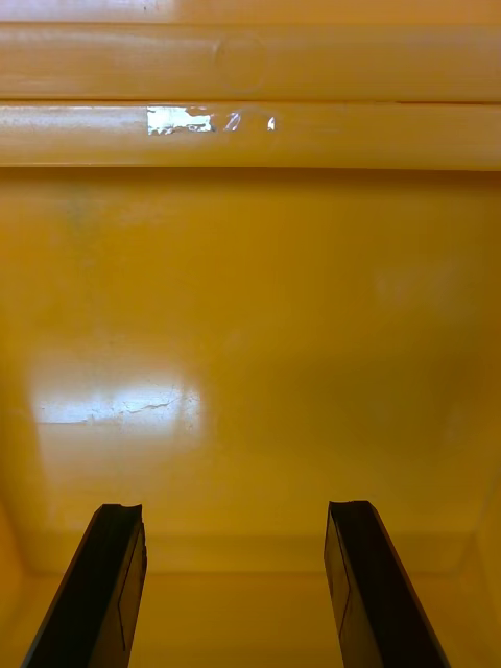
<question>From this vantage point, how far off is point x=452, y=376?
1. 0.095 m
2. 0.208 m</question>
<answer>2. 0.208 m</answer>
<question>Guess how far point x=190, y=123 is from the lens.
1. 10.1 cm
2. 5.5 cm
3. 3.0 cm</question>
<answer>1. 10.1 cm</answer>
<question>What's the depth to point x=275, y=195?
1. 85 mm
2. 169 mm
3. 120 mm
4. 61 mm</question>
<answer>2. 169 mm</answer>
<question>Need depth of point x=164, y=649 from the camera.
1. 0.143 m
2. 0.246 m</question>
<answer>2. 0.246 m</answer>
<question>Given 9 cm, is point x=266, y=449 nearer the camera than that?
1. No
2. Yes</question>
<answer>1. No</answer>
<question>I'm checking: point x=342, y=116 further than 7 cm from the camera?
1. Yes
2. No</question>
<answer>1. Yes</answer>
